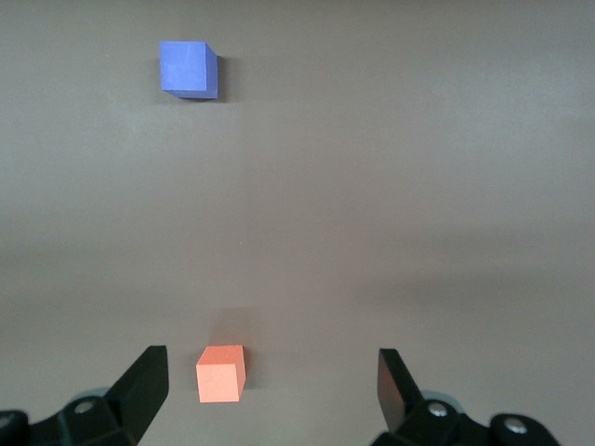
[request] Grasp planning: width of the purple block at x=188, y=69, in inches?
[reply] Roughly 3.1 in.
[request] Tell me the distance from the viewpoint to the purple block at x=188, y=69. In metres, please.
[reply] Roughly 0.457 m.
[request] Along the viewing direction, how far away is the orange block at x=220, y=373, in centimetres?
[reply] Roughly 54.0 cm.
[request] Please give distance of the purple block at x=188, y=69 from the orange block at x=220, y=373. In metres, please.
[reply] Roughly 0.433 m.
